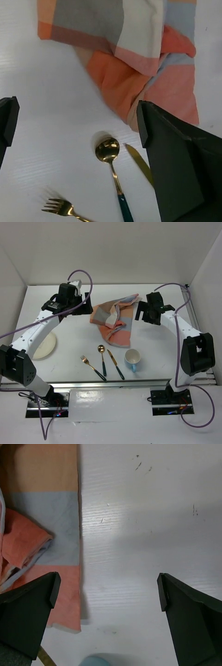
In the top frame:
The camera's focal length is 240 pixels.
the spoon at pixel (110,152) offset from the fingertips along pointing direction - 6.4 cm
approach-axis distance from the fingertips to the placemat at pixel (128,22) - 18.9 cm
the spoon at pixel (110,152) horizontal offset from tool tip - right: 4.3 cm
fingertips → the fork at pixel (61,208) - 27.8 cm
